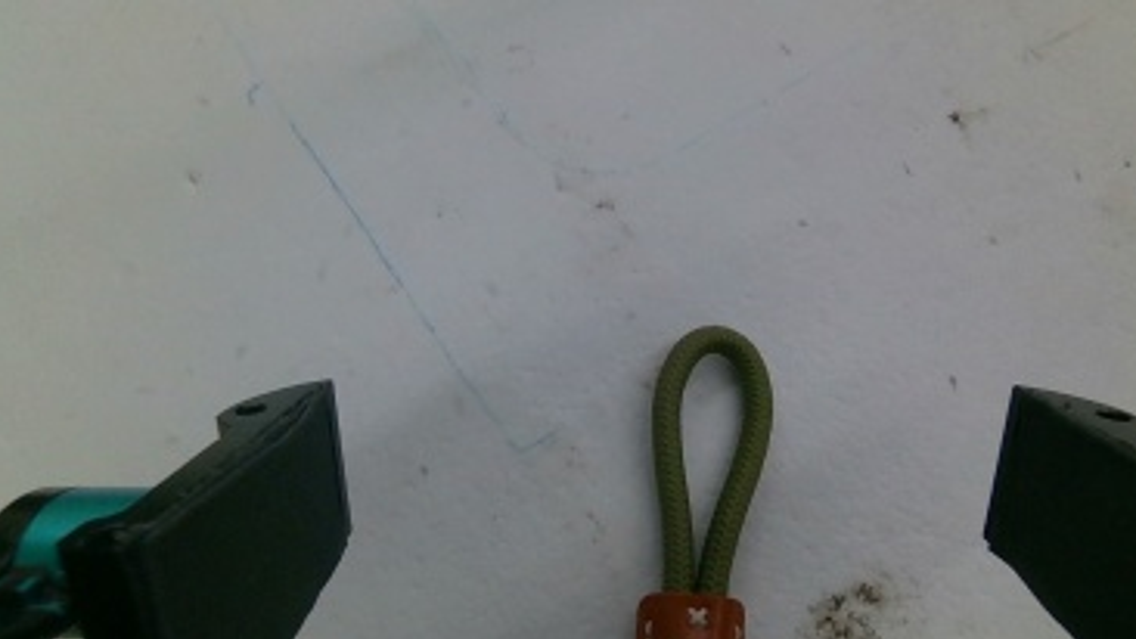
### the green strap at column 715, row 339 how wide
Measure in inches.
1.0

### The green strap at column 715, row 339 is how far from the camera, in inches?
6.7

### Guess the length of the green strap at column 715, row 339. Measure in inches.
2.5

